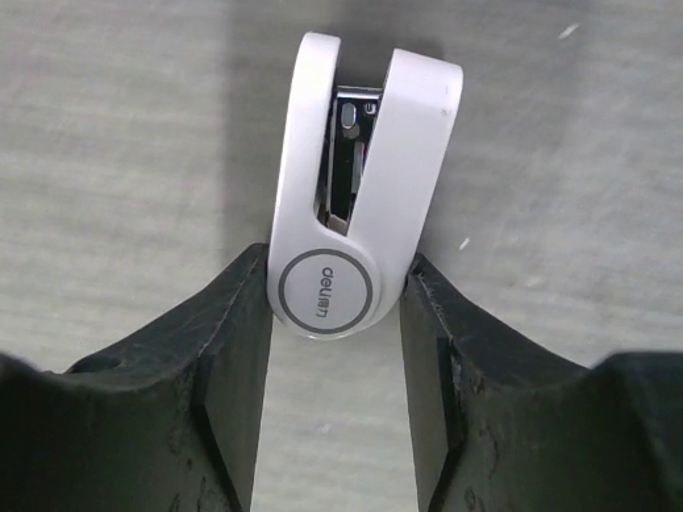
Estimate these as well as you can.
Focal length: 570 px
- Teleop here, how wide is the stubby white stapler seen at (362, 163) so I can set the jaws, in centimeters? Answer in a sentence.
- Side to side, the width of the stubby white stapler seen at (362, 163) is about 3.3 cm.
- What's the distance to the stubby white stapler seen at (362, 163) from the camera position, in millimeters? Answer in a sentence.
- From where the picture was taken, the stubby white stapler seen at (362, 163) is about 123 mm away.
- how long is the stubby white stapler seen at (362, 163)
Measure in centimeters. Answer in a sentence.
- The true length of the stubby white stapler seen at (362, 163), not its pixel size, is 5.6 cm.
